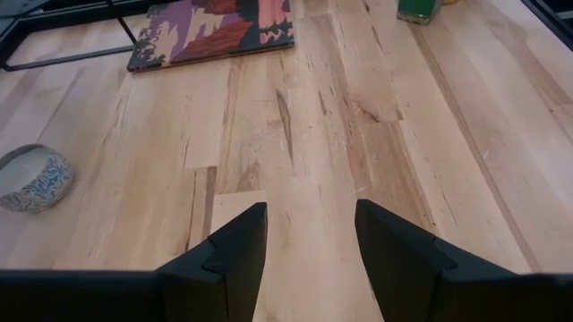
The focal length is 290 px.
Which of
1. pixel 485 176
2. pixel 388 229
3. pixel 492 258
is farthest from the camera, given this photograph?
pixel 485 176

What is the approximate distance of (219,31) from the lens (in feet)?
1.25

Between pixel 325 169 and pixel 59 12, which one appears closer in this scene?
pixel 325 169

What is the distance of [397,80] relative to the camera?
0.30 m

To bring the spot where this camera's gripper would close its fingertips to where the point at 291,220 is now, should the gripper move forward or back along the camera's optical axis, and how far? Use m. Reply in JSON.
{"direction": "forward", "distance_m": 0.120}

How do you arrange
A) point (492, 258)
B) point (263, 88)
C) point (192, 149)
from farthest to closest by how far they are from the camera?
point (263, 88), point (192, 149), point (492, 258)

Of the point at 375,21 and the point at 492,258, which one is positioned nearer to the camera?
the point at 492,258

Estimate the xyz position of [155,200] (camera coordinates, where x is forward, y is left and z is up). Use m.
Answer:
(0.257, 0.119, -0.033)

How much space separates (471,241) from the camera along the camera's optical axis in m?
0.20

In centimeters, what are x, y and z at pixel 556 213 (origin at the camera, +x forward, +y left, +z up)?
(20.5, -19.1, -3.5)

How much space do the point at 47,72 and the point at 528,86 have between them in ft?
1.93

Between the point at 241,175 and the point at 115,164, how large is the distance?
0.13 m

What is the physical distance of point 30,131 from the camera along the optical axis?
335 mm

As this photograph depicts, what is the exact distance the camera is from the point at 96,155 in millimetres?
298

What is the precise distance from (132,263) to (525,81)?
15.28 inches

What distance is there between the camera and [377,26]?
1.180 feet

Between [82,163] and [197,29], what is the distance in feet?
0.74

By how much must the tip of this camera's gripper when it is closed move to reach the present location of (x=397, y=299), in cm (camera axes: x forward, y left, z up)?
(-3.3, -1.9, -1.7)

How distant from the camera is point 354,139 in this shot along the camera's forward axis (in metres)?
0.27

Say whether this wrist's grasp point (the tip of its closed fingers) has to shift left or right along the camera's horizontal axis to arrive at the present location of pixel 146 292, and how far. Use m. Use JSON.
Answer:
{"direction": "left", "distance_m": 0.028}

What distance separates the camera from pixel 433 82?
11.52 inches

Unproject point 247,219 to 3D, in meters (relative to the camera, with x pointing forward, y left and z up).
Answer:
(0.087, 0.012, -0.017)

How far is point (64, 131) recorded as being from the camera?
327 millimetres

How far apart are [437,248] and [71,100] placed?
43.4cm

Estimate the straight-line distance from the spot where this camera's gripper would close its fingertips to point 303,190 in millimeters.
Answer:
134

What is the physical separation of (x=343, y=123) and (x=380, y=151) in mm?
46

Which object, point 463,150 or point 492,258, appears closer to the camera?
point 492,258
